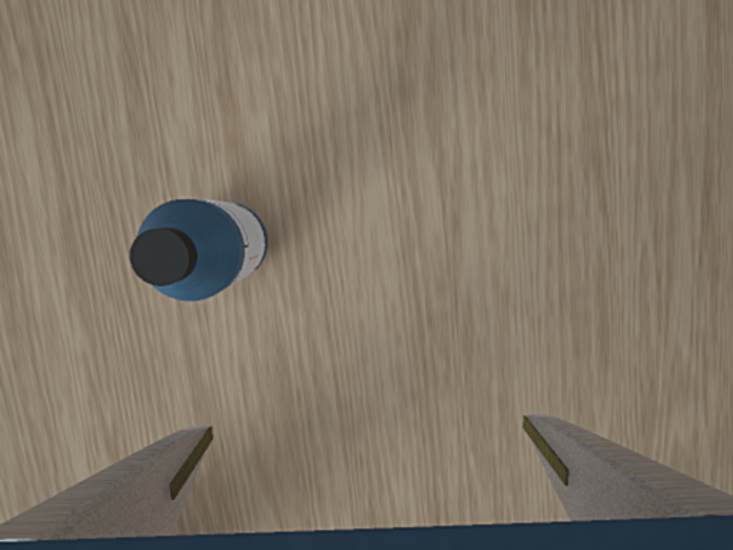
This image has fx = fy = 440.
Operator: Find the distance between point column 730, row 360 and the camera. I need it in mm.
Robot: 388 millimetres
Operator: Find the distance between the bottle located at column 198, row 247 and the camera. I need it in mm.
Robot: 245 millimetres
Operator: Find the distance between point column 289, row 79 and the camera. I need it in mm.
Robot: 344 millimetres
